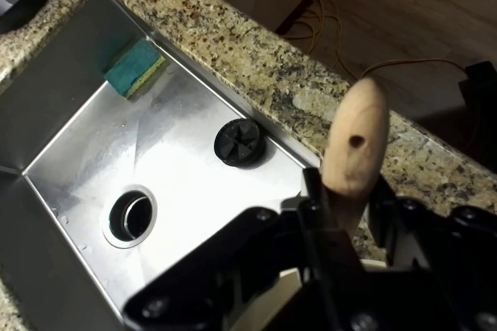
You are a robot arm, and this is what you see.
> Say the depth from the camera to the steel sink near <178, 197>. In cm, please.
60.7
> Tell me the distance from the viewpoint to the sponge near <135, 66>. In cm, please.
68.4
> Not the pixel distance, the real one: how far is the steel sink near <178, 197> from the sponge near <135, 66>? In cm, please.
28.1
